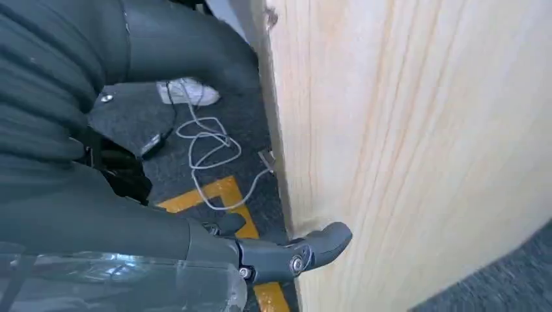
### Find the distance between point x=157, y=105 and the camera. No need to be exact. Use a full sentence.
Seen from the camera, point x=157, y=105 lies at a depth of 127 centimeters.

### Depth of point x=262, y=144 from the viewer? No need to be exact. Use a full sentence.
Point x=262, y=144 sits 106 centimeters from the camera.

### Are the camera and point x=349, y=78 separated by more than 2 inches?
Yep.

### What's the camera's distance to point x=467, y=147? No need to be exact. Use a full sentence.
Point x=467, y=147 has a depth from the camera of 21 centimeters.

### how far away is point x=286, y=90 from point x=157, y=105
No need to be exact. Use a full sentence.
Taking depth into account, point x=157, y=105 and point x=286, y=90 are 129 centimeters apart.

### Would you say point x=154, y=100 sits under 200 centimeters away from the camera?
Yep.

